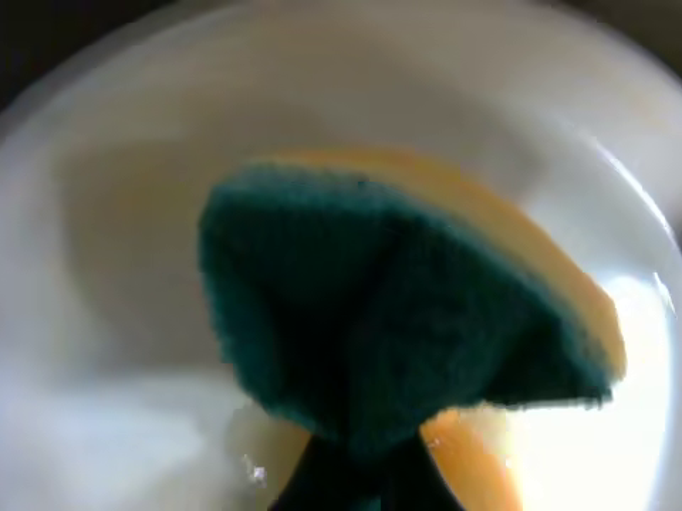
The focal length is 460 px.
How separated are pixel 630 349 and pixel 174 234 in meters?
0.115

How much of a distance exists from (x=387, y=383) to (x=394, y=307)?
0.041ft

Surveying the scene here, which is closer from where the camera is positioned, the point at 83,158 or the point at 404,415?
the point at 404,415

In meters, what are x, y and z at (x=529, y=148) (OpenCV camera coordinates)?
(0.045, -0.025, 0.107)

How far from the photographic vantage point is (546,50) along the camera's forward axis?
0.105 metres

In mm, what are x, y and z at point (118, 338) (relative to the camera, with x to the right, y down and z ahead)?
(-50, 19, 108)

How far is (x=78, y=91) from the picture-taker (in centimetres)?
9.4

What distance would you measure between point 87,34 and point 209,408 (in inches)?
3.29

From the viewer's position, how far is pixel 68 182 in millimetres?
99

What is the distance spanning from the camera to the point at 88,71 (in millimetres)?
94

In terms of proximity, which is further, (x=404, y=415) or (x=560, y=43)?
(x=560, y=43)

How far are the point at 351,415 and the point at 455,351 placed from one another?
2.0cm

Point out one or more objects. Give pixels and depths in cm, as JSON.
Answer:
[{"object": "sponge", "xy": [384, 320], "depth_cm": 7.6}]

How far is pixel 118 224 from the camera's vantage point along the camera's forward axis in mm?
103

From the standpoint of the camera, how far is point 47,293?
0.103 m

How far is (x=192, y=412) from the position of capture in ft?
0.368

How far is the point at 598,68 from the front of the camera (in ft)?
0.349
